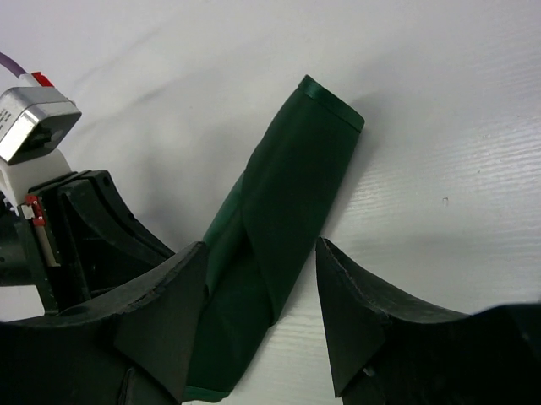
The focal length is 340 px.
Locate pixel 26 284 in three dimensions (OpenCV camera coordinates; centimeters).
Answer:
(-17.6, 5.7, 23.7)

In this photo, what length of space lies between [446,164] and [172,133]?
0.801 ft

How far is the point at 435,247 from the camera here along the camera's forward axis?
0.213 metres

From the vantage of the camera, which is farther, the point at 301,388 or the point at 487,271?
the point at 301,388

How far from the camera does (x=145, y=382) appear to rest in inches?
3.09

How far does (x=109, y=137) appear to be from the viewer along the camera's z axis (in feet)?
1.240

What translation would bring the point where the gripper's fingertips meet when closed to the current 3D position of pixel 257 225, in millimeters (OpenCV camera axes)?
(-4, -6, 70)

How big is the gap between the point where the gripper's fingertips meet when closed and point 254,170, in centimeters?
7.7

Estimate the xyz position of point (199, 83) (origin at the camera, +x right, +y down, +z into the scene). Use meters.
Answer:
(-0.069, -0.115, 0.313)

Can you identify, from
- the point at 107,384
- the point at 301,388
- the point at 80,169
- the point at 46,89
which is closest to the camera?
the point at 107,384

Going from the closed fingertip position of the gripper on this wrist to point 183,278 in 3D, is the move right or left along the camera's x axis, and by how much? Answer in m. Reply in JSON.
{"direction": "left", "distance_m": 0.024}

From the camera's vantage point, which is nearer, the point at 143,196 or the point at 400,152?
the point at 400,152

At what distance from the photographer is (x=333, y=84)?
0.248 m

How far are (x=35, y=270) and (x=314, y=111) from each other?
20.6 centimetres

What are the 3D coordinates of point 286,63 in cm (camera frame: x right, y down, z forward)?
(1.2, -11.4, 26.7)

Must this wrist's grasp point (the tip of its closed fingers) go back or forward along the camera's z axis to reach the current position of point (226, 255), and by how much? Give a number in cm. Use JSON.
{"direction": "forward", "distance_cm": 7.2}

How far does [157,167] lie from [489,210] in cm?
28.7

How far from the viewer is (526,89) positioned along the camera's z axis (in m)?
0.191

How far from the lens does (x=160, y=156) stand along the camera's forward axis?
0.338 meters

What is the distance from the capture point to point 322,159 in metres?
0.224

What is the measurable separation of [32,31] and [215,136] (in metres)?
0.369

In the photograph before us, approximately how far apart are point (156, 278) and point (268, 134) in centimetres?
13.8

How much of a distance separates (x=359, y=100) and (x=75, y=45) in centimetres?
37.5

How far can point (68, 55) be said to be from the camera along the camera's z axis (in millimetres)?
420

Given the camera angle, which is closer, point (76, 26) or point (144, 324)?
point (144, 324)

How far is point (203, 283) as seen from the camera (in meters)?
0.137

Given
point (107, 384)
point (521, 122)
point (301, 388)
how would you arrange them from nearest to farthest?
point (107, 384)
point (521, 122)
point (301, 388)
